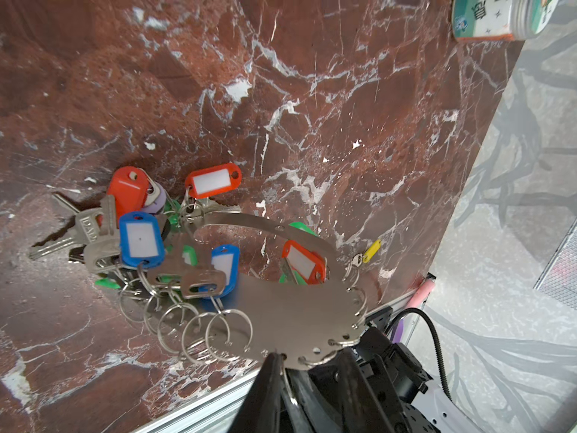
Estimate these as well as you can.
Prompt: The keys near (x=369, y=252): how far in front of the fingers, along the direction the hand points?
Response: 30.2 cm

Prompt: How far across, left or right, is the keys near (x=369, y=252) from the jaws?
Response: Right: 10.7 cm

